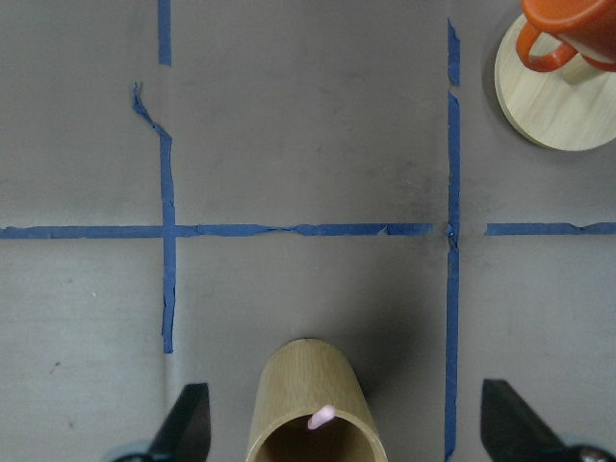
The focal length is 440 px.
**Question:** What's the straight-line gap from fingertip to the cup near (582, 24), in centimetres? Reply in plain English.
**Answer:** Around 21.5 cm to the cup near (582, 24).

